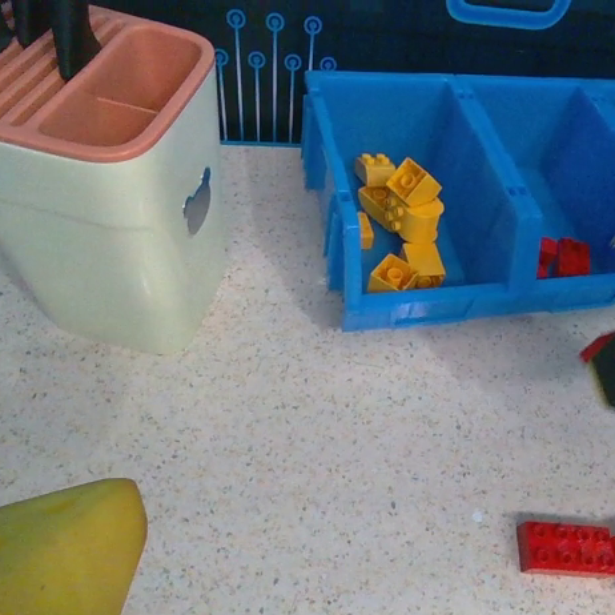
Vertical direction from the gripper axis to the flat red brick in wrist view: down
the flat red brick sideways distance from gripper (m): right 0.129
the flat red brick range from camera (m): 0.362
